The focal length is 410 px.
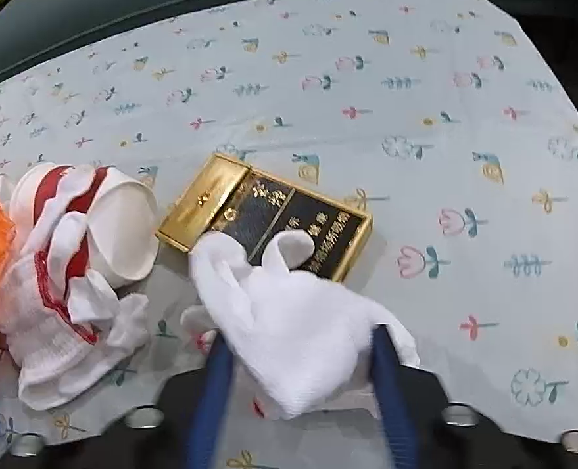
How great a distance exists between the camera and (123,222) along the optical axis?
17.5cm

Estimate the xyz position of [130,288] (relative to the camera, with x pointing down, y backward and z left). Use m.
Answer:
(0.027, -0.195, 0.080)

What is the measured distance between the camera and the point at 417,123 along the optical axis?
8.42 inches

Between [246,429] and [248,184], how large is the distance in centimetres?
11.2

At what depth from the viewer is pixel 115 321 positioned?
0.164m

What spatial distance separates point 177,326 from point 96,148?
153 mm

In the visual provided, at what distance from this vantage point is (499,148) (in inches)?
7.70

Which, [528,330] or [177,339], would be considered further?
[177,339]

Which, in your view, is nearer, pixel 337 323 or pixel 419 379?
pixel 419 379

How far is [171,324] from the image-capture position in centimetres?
18.1

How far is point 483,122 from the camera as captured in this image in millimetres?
207

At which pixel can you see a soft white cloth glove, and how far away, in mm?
(301, 318), 115 mm

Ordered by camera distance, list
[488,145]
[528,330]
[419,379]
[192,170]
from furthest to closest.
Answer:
[192,170], [488,145], [528,330], [419,379]

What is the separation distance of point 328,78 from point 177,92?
0.106 m

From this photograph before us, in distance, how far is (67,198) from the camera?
0.173 metres

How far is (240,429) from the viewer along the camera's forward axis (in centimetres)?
15.3

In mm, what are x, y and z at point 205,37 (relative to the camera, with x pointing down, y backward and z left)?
(-162, -302, 69)

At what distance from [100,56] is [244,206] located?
26.0cm
